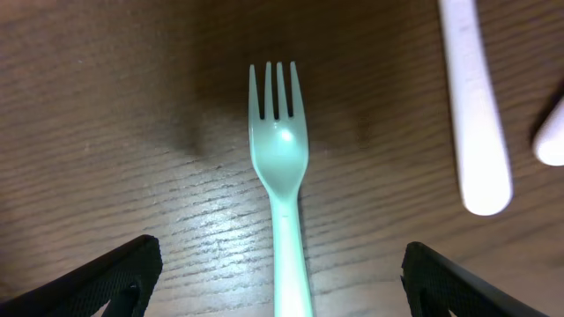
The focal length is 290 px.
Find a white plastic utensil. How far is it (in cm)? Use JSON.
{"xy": [485, 171], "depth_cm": 13.3}
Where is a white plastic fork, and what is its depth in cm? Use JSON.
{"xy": [277, 136], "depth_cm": 12.7}
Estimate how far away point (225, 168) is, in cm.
13.5
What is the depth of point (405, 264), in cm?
9.4
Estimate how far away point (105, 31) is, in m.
0.118
